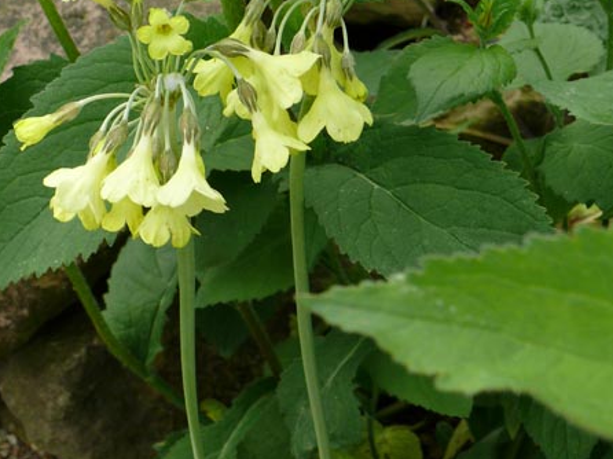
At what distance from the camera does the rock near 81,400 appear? 1.274 m
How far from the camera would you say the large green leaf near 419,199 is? 0.884 m
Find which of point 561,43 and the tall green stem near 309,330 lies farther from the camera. point 561,43
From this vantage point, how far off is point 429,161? 0.891 m
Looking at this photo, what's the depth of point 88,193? 0.766 m
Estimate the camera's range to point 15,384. 1.287 m
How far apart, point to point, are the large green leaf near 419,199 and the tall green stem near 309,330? 0.092 m
